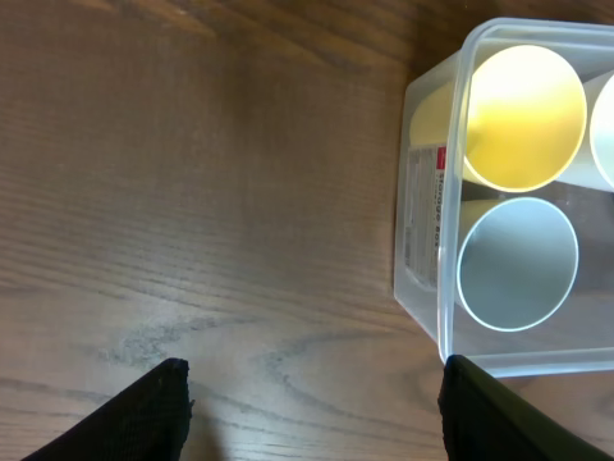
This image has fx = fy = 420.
What distance is the surface at (x=122, y=201) from the camera at? [cm] Reply in plain English.
Roughly 27 cm.
what's the real distance the surface at (x=122, y=201) to the surface at (x=338, y=226)
[cm] Reply in plain English.
That's roughly 15 cm.
Out of the surface at (x=605, y=392) and the surface at (x=9, y=96), which one is the farther away? Reply in plain English.
The surface at (x=605, y=392).
what is distance of the surface at (x=193, y=269) to the camera
[cm] Reply in plain English.
Roughly 29 cm.
